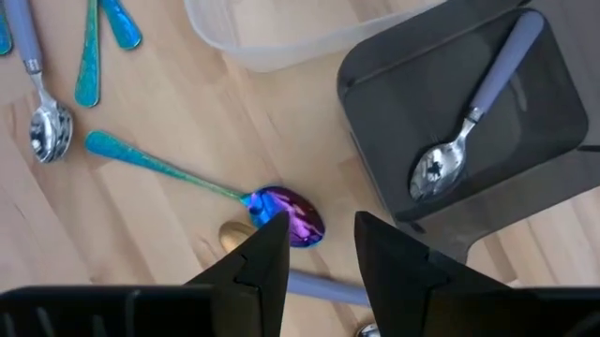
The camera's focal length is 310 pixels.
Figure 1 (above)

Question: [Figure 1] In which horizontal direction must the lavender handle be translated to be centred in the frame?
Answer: left

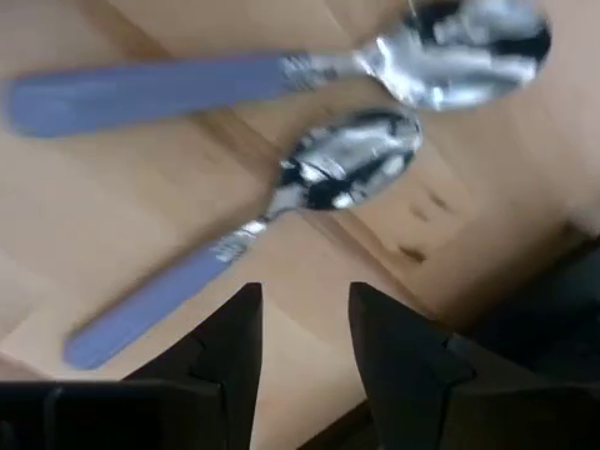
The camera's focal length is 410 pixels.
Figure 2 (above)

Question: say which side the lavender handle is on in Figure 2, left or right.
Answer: left

